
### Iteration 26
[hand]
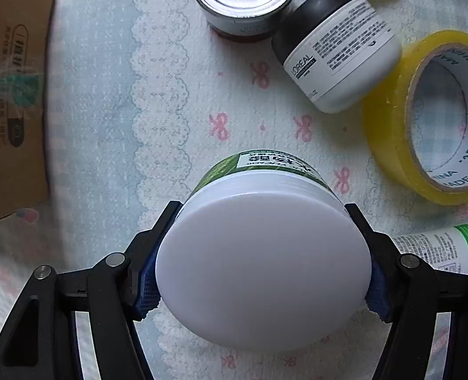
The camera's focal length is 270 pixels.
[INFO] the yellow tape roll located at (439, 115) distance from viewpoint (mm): 142
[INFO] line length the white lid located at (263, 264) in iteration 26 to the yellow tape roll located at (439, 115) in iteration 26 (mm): 164

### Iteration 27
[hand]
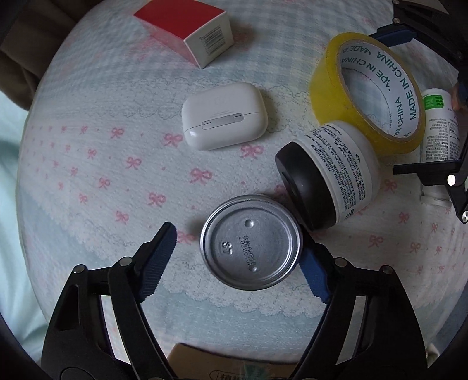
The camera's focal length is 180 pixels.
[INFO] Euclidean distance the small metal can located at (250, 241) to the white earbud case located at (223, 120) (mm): 72
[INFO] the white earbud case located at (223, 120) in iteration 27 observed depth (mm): 107
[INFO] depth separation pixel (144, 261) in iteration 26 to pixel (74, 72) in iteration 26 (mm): 78

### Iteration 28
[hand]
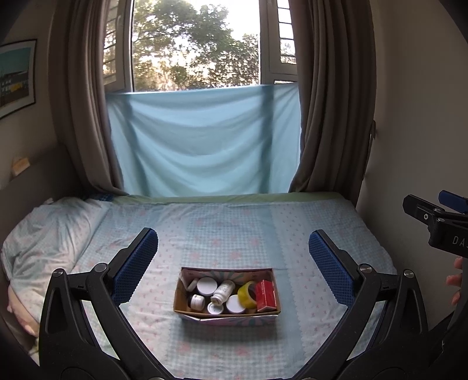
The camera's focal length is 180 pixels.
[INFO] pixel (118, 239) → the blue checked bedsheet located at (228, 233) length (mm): 574
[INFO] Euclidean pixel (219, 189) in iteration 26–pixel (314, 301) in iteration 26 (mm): 45
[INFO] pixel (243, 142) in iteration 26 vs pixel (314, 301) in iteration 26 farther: pixel (243, 142) in iteration 26
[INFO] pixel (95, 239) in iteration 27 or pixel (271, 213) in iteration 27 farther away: pixel (95, 239) in iteration 27
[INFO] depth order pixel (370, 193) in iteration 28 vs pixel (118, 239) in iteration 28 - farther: pixel (370, 193) in iteration 28
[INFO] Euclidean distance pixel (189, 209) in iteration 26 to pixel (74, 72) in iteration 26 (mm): 161
